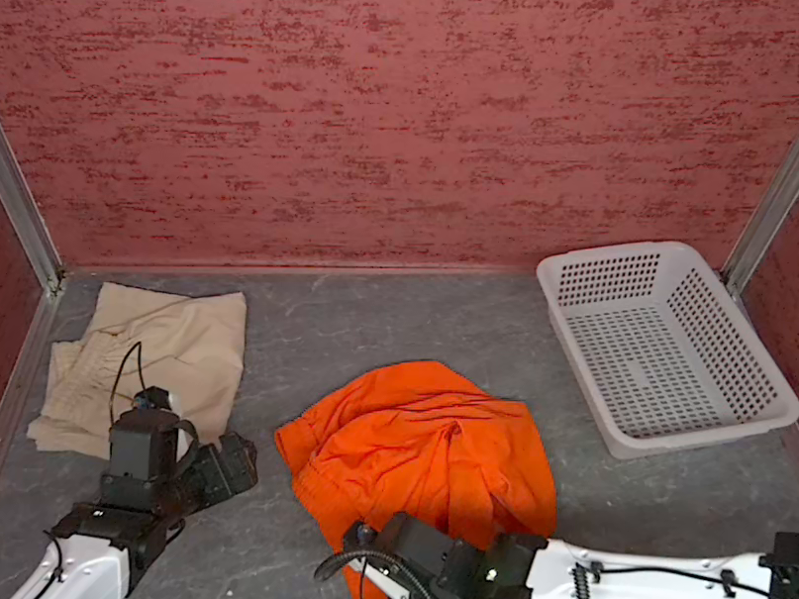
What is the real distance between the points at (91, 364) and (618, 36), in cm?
86.8
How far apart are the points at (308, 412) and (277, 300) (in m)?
0.258
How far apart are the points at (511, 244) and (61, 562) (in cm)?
89.4
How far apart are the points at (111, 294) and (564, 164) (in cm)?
75.8
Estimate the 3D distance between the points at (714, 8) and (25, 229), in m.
1.071
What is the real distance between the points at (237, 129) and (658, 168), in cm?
64.9
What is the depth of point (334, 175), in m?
1.114
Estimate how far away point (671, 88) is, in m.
1.004
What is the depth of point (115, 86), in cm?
100.5
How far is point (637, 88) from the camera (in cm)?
100.4
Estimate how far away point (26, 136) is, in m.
1.068
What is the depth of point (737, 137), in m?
1.074
